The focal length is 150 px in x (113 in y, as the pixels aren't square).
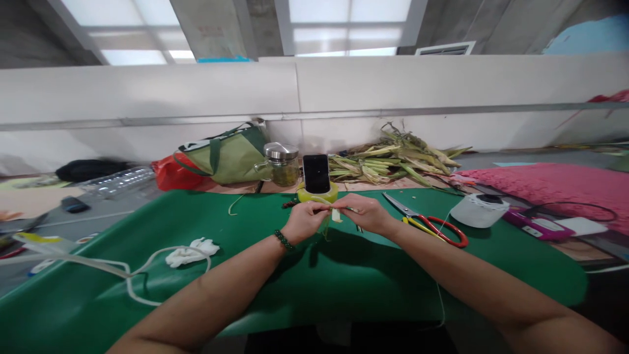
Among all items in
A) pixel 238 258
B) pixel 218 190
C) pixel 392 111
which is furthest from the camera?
pixel 392 111

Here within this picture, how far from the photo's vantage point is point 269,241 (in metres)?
0.25

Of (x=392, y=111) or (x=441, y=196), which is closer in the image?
(x=441, y=196)

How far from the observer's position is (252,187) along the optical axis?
1.901 ft

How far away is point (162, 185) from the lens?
51.2cm

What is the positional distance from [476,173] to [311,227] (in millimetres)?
665

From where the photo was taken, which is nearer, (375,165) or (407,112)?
(375,165)

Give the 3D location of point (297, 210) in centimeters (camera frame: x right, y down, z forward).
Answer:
(-2.7, 7.7, 28.6)

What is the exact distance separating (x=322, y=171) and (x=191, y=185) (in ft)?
1.69

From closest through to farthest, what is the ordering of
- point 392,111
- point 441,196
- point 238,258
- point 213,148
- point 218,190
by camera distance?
point 238,258 → point 213,148 → point 441,196 → point 218,190 → point 392,111

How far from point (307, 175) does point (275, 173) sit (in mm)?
130

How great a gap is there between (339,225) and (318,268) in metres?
0.12

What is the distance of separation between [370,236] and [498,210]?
270 millimetres

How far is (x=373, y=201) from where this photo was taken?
0.27 m

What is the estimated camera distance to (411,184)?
536 millimetres

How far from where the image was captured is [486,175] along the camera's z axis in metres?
0.52

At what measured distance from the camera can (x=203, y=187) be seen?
1.910 feet

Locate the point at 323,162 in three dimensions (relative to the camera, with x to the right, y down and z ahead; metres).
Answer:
(0.035, -0.065, 0.446)

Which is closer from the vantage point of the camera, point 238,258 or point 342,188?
point 238,258

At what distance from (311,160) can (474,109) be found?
83.5 centimetres

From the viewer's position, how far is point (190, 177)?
0.60m

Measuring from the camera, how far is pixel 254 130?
53.8 centimetres

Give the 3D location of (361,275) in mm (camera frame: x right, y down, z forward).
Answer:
(86, 224, 267)
